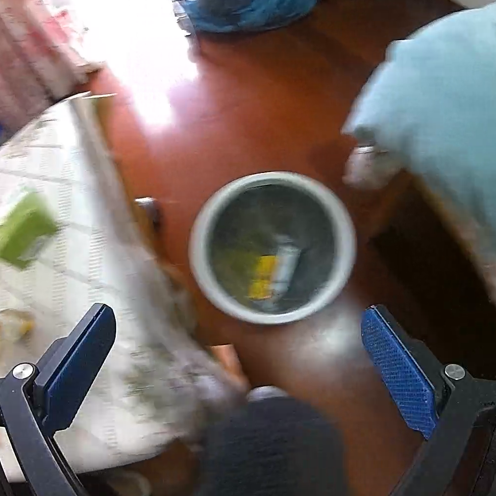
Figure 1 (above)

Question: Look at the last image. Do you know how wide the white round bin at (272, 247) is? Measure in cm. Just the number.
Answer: 26.1

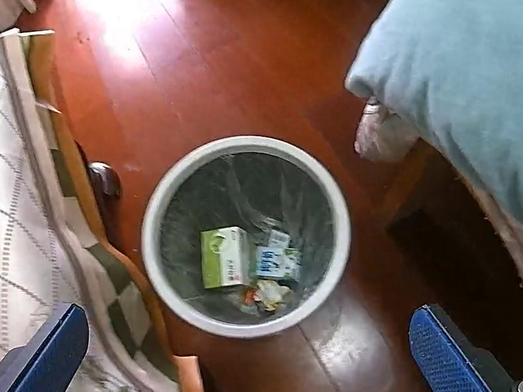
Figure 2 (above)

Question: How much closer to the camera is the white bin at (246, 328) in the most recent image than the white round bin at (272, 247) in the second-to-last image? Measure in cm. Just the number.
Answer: 28.5

